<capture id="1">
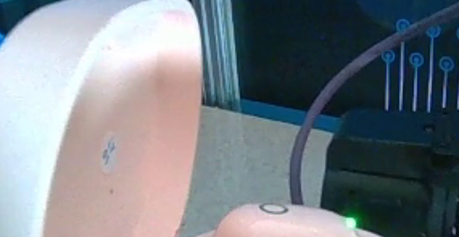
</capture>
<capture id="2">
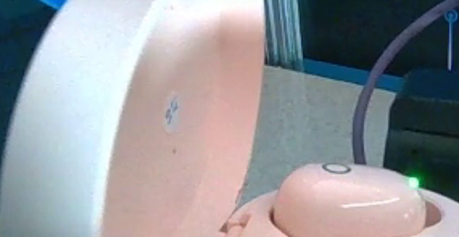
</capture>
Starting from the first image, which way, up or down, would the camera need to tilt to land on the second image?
down
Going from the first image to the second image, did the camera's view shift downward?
yes
